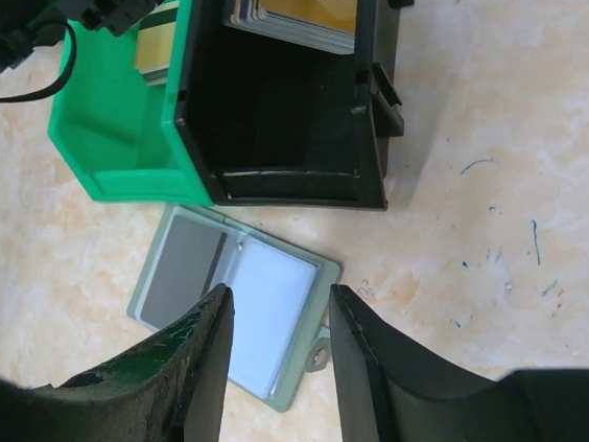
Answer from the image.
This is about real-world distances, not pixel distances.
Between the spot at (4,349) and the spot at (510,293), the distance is 45.7 centimetres.
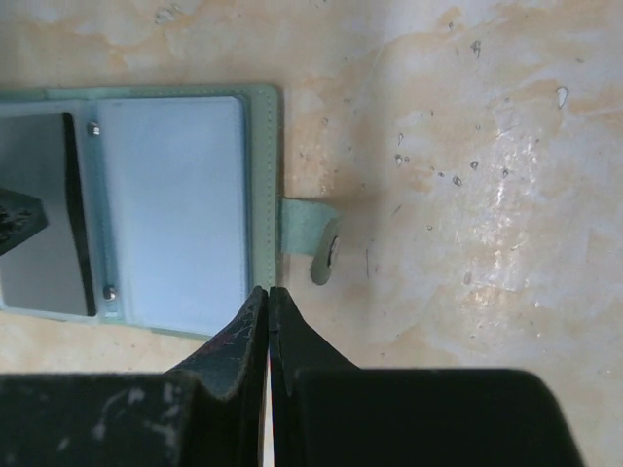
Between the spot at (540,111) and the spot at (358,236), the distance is 7.1 centimetres.
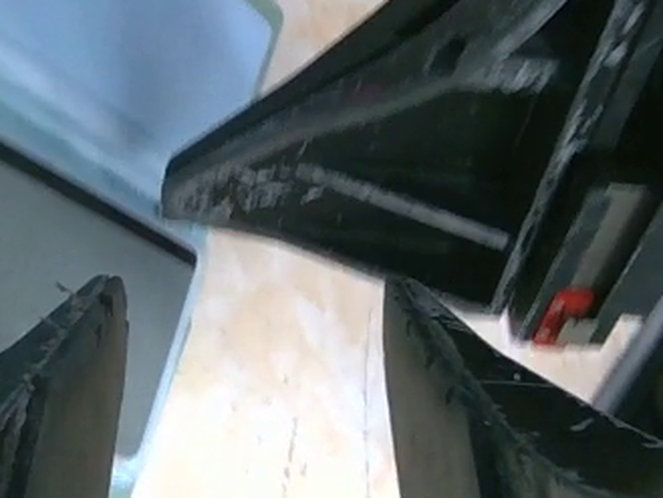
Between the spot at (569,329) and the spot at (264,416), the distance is 10.7 centimetres.
